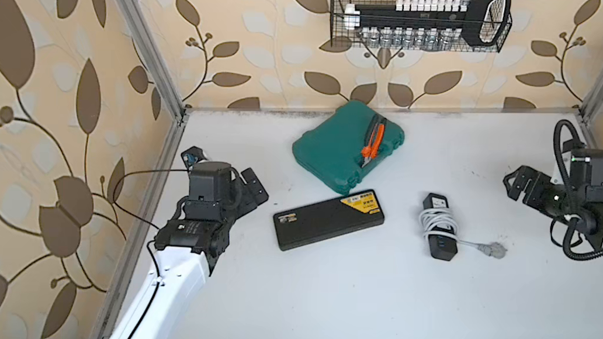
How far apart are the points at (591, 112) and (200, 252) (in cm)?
113.2
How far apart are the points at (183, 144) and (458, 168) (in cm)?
74.3
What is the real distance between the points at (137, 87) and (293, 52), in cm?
39.8
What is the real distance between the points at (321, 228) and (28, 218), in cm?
53.5
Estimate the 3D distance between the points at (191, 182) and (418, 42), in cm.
53.4
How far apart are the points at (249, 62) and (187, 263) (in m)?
0.720
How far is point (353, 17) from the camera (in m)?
0.839
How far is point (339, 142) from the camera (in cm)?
109.1
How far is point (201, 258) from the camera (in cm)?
55.0
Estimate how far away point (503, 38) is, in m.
0.879
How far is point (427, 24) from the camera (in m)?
0.863
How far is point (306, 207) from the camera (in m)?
1.014
